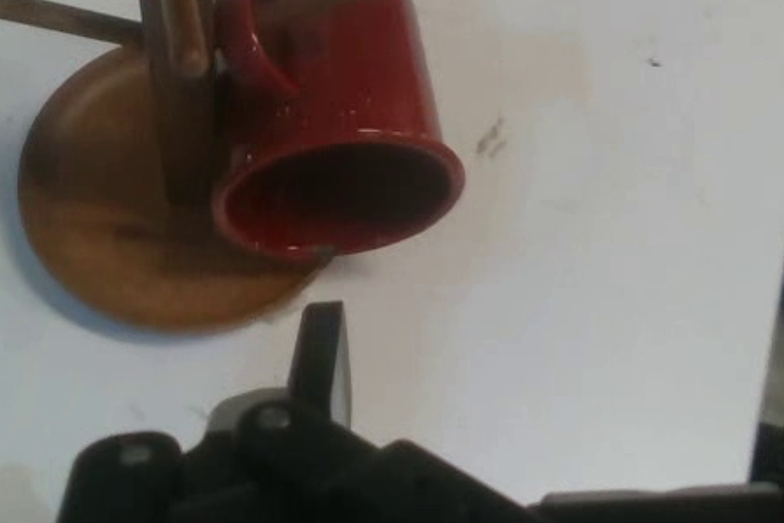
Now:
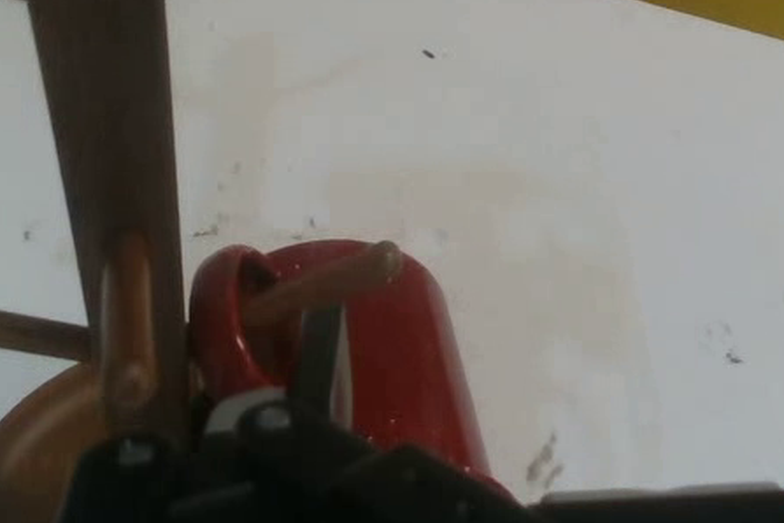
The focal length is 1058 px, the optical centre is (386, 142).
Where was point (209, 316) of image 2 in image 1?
[230, 20]
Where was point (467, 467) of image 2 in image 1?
[423, 135]
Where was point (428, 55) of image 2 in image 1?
out of view
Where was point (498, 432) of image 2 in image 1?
[455, 117]
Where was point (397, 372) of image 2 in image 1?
[373, 65]
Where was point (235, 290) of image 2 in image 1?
out of view
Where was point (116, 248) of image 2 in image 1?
out of view
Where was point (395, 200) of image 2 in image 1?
out of view
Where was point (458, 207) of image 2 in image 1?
out of view
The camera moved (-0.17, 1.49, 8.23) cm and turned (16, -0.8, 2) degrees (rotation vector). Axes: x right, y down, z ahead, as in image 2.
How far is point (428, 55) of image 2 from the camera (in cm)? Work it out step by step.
In image 1: out of view, so can't triangulate
Depth by eye ~ 58.1 cm
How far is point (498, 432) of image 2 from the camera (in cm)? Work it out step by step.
In image 1: (455, 117)
Lens distortion: small
Corrected for the turn = (455, 117) rotated by (-16, 0.8, -2) degrees = (477, 416)
Shift in x = 477 - 498 = -21 px
Pixels from centre = 477 - 386 = 91 px
Depth = (focal length * move right - pixels from centre * move ahead) / shift = (1058 * (-0.17) - 91 * 8.23) / (-21) = (-179.86 - 748.93) / (-21) = -928.79 / (-21) = 44.2 cm
